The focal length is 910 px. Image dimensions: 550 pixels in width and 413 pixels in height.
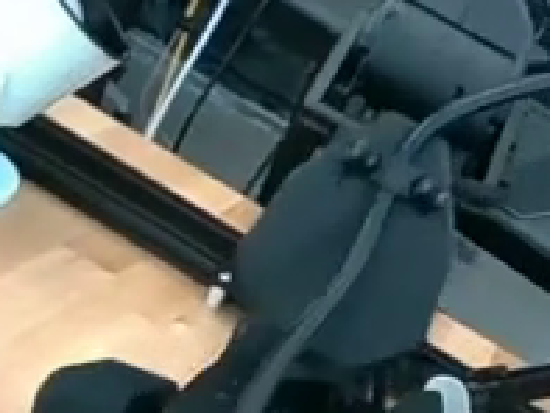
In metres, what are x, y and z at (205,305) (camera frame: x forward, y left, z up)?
(0.708, 0.051, -0.077)

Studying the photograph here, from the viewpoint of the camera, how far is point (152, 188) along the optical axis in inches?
31.87

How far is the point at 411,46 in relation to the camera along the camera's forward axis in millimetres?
355

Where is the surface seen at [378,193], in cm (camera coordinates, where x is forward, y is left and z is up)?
(27.1, -3.2, 0.4)

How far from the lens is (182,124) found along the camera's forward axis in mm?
1172

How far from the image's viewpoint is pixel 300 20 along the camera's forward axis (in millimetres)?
1101

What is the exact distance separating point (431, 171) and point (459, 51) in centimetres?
10.1

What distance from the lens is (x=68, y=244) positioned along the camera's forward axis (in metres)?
0.71

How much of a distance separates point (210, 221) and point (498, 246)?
1.108ft

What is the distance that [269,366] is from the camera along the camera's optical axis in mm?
279

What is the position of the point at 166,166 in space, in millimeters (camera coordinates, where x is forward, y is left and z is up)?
(872, 97, 36)

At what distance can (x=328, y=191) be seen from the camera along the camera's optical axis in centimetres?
27.4

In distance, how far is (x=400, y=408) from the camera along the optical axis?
3.80 inches

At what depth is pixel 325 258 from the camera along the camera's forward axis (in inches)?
10.75
